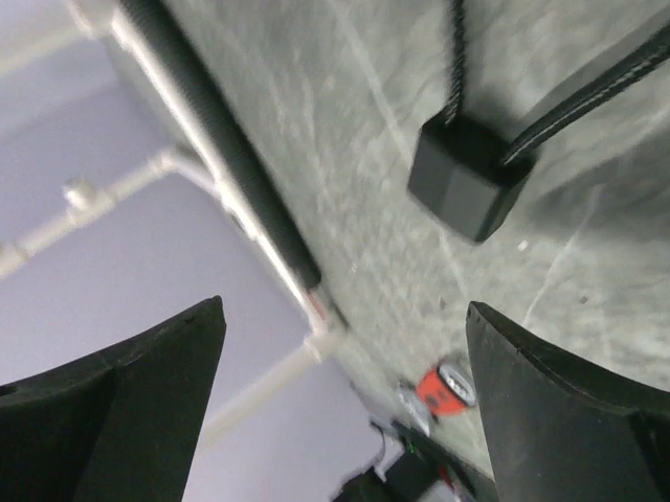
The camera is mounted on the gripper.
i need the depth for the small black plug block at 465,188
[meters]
The camera sees the small black plug block at 465,188 at a depth of 0.134 m.

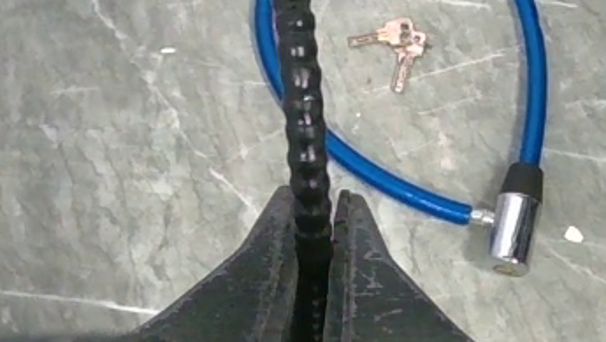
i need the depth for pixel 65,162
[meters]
The camera sees pixel 65,162 at a depth of 0.455 m.

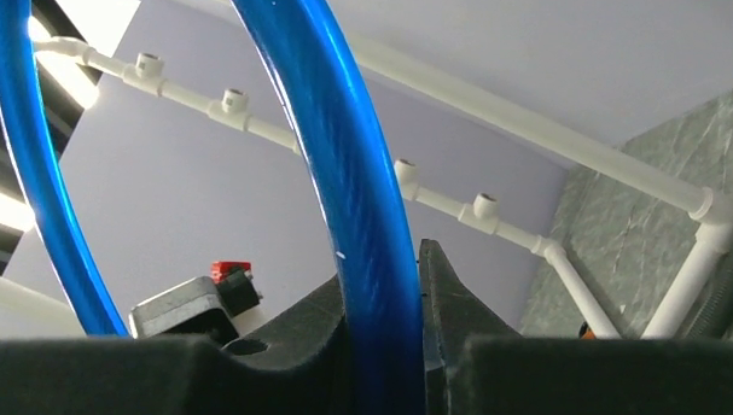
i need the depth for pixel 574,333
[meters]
The camera sees pixel 574,333 at a depth of 0.722 m.

